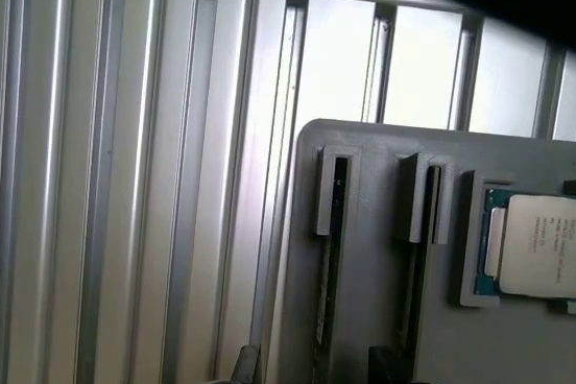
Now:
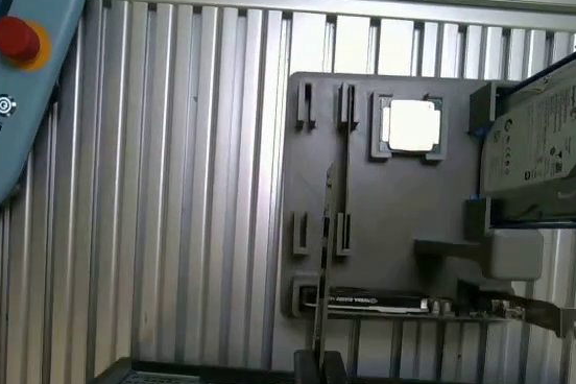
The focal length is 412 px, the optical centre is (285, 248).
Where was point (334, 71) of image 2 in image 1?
[389, 120]
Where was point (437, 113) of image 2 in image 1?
out of view
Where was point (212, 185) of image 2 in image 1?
[138, 331]
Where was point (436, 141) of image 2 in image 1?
out of view
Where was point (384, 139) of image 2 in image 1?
[489, 271]
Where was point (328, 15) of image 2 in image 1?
[379, 3]
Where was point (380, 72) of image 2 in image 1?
[479, 126]
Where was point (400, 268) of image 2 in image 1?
out of view
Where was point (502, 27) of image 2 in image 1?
out of view
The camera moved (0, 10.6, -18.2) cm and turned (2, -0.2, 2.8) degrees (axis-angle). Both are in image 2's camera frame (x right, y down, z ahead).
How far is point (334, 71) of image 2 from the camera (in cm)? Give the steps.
Match in image 1: (389, 120)
Lens distortion: small
Without the rotation = (389, 120) rotated by (-2, 0.2, -2.8) degrees = (383, 131)
Disparity in y = 131 − 71 = 60 px
Pixels from centre = 131 − 248 = -117 px
Depth = (focal length × move down − pixels from centre × move ahead) / disparity = (412 × 10.6 − (-117) × (-18.2)) / 60 = (4367.2 − 2129.4) / 60 = 2237.8 / 60 = 37.3 cm
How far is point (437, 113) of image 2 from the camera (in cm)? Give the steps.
Match in image 1: out of view, so can't triangulate
Depth by eye ≈ 35.3 cm
